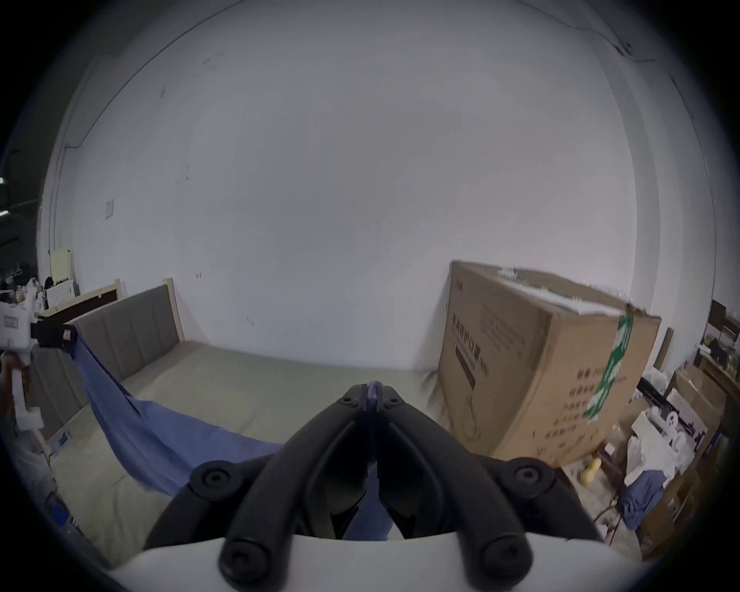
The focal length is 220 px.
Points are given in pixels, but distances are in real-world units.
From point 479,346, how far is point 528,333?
0.226 metres

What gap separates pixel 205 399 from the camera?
0.622 meters

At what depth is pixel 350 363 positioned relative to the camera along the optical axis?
0.983 m

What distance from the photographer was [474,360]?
1.778 feet

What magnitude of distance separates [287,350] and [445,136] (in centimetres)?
118.2

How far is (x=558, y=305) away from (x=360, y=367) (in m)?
0.845

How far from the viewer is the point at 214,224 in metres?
0.865

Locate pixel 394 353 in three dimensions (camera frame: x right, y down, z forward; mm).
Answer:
(113, 255, 953)

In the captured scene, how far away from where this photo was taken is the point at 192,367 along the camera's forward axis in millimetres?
796

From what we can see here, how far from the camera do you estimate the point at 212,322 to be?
1.003 metres

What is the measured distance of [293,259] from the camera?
2.897 ft

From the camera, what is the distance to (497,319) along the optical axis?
0.432 meters

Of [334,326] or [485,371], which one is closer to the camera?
[485,371]

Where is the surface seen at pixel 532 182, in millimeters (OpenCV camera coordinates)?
(707, -492, 694)

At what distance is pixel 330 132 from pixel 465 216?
0.646 meters

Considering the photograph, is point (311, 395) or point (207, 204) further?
point (207, 204)

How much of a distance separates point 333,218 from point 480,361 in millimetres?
718

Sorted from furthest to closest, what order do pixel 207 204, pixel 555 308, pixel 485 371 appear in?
pixel 207 204 > pixel 485 371 > pixel 555 308

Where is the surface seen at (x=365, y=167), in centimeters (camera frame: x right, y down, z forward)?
(-1.4, -50.2, 76.3)

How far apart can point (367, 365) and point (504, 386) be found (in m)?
0.693

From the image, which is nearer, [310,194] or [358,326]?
[310,194]

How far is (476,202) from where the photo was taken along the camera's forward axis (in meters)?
0.758

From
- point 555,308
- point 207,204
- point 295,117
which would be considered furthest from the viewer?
point 207,204
